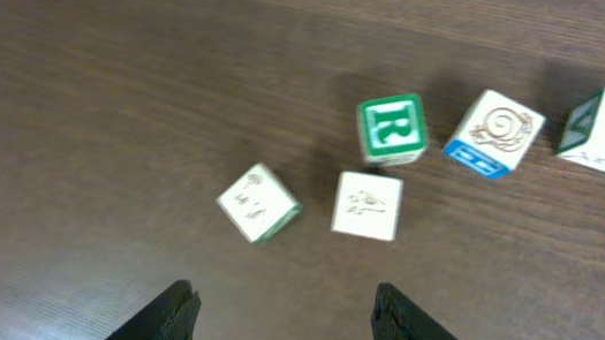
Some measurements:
Quick check: how far is the point at (536,270) from the tilted cube @ (259,202)? Roughly is fine. Don't use digits.
six inches
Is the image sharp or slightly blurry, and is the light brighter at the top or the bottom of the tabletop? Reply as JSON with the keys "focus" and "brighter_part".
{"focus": "slightly blurry", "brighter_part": "bottom"}
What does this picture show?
Several small white, green and blue blocks with printed markings sit on a dark brown wooden surface, with two black gripper tips at the bottom edge.
In terms of distance to the camera, which is greater: the point at (15,20) or the blue-marked cube @ (494,131)?
the point at (15,20)
Is the point @ (369,206) nearer the camera than the point at (35,338), or is it the reverse?
the point @ (369,206)
Tell me the distance from the viewpoint to the tilted cube @ (259,202). Roughly is fine. Don't use digits.
eight inches
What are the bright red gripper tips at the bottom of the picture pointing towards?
The tips are black, not red; they point up towards the blocks.
